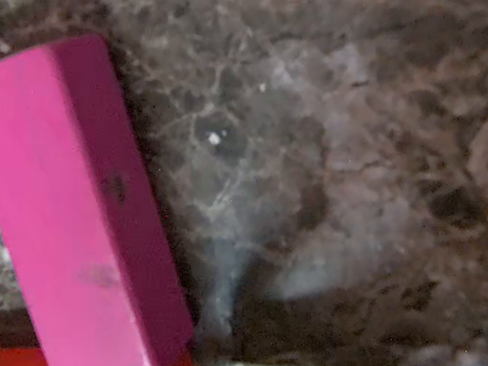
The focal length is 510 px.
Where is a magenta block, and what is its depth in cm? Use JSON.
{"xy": [40, 109], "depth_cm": 8.9}
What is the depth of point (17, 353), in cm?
12.7
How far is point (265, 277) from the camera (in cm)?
9.7
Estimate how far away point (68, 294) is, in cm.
9.7
